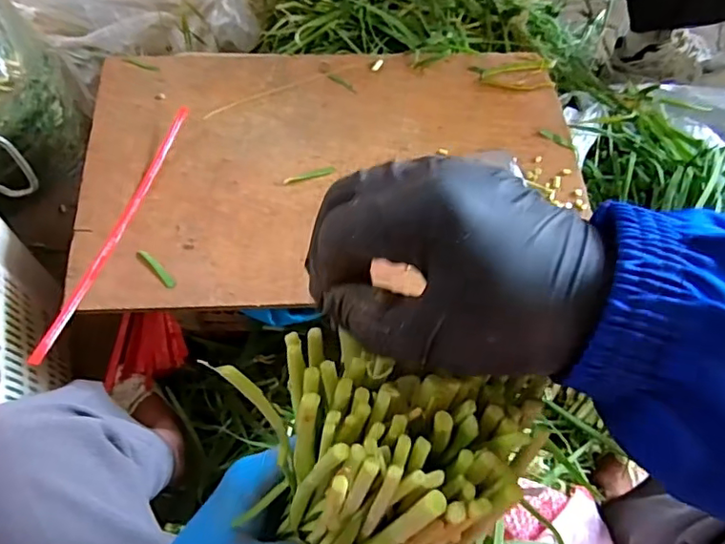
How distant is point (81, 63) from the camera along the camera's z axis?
958mm

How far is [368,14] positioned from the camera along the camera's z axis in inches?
34.85

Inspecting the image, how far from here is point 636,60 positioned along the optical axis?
3.423 ft

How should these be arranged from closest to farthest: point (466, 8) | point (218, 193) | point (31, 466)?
1. point (31, 466)
2. point (218, 193)
3. point (466, 8)

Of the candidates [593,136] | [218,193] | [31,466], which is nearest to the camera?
[31,466]

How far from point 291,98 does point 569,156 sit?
0.364 meters

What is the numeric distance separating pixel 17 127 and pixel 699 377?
85.3 centimetres

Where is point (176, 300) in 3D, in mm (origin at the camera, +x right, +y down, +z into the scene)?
(-205, 31, 603)

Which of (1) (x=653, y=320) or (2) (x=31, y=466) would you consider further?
(2) (x=31, y=466)

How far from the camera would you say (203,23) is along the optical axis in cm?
98.4

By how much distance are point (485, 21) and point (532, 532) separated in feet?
2.616

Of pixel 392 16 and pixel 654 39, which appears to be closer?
pixel 392 16

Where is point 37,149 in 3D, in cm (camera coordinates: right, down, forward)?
(-49.4, -18.7, 82.7)

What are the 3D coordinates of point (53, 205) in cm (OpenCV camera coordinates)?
(-53.9, -11.6, 95.1)

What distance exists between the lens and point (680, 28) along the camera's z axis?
0.954 meters

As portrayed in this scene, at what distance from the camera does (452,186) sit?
18.9 centimetres

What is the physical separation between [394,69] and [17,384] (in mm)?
607

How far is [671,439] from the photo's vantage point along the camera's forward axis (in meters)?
0.185

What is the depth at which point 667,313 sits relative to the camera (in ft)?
0.569

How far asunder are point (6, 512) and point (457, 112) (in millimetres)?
636

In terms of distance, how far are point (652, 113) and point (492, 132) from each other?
0.336 m

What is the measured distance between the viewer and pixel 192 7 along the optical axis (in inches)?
38.05
